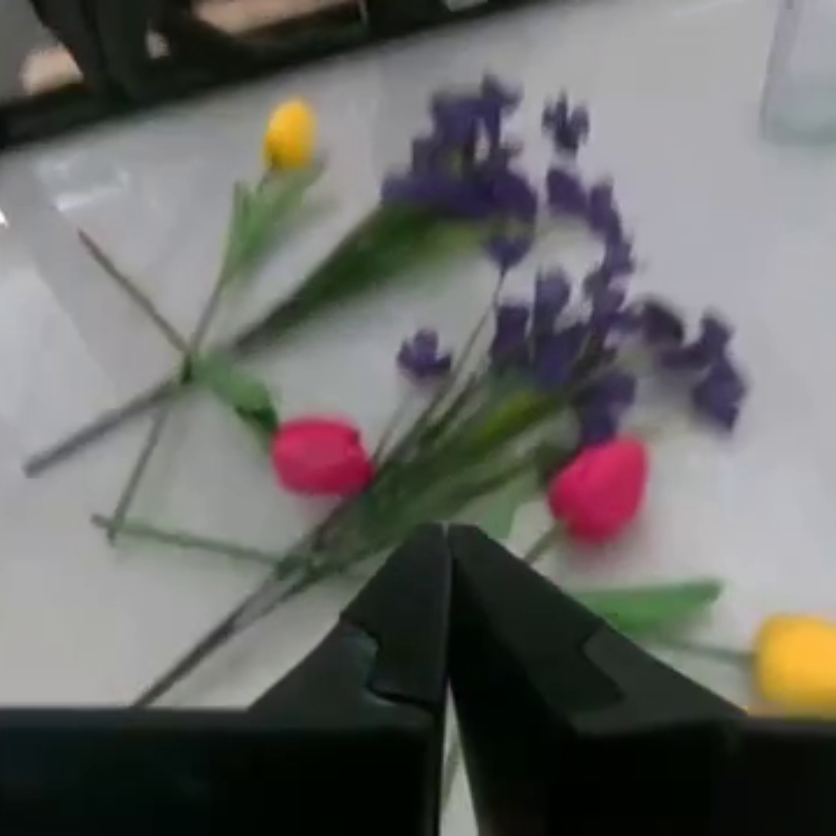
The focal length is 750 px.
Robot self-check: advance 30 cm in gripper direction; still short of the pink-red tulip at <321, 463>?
Nope.

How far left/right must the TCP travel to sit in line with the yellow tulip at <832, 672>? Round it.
From here, 14 cm right.

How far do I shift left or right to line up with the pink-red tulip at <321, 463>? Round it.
Close to 4 cm left.

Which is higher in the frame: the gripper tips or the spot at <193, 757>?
The gripper tips are higher in the frame.

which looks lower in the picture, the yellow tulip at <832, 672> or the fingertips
The yellow tulip at <832, 672> is lower in the picture.

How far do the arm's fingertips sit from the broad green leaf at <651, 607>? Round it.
It's 21 cm.

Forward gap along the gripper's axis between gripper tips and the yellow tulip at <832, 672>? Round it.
Roughly 11 cm.

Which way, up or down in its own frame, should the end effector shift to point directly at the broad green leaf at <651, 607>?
Go down.

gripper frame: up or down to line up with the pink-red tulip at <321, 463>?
It's down in the gripper's frame.

